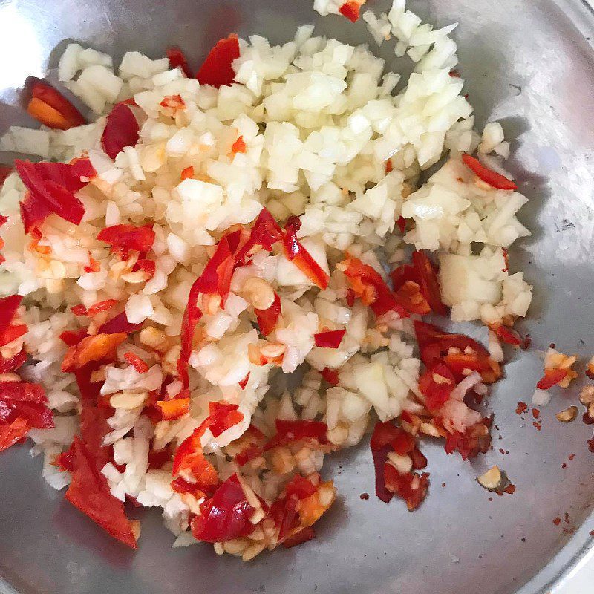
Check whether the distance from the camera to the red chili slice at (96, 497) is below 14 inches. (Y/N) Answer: Y
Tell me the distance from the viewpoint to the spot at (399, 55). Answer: Roughly 6.4 inches
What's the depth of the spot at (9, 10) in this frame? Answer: Roughly 6.2 inches
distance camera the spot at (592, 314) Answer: Roughly 6.0 inches
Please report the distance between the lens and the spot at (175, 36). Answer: Roughly 6.5 inches
